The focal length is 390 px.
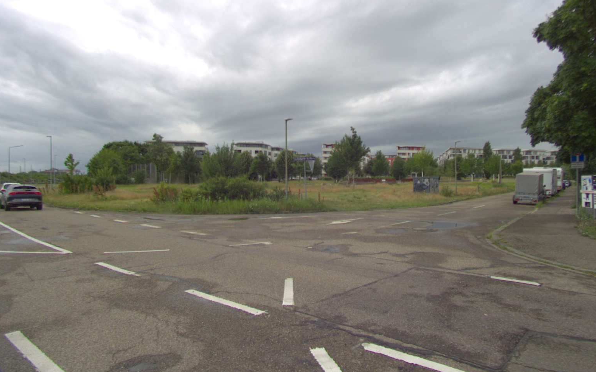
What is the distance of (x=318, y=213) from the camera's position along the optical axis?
20.4 m

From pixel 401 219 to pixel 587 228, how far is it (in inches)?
249

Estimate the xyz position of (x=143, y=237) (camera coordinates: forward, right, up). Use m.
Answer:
(11.42, -4.55, -1.47)

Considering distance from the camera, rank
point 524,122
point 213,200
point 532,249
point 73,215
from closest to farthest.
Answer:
point 532,249 → point 524,122 → point 73,215 → point 213,200

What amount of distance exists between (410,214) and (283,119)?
29.5 feet

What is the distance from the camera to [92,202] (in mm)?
27558

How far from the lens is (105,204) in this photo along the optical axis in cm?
2612

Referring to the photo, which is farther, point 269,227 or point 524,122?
point 524,122

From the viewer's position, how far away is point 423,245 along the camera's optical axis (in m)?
9.56

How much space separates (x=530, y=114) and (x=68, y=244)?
15.2m

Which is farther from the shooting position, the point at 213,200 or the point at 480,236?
the point at 213,200

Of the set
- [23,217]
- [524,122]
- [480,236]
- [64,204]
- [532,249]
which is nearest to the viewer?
[532,249]

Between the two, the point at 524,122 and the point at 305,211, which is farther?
the point at 305,211

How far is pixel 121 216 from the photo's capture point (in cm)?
1919

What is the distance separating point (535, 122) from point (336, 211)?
10578mm

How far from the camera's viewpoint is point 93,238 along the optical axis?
448 inches

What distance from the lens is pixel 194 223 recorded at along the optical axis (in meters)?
16.0

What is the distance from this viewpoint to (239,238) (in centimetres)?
1087

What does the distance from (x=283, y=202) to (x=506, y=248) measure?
47.9 feet

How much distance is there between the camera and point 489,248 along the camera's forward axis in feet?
29.3

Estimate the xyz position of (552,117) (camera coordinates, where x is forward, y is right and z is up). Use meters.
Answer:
(12.28, 8.07, 2.13)

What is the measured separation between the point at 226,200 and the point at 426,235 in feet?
42.4

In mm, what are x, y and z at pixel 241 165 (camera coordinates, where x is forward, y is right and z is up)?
(25252, -3714, 1333)
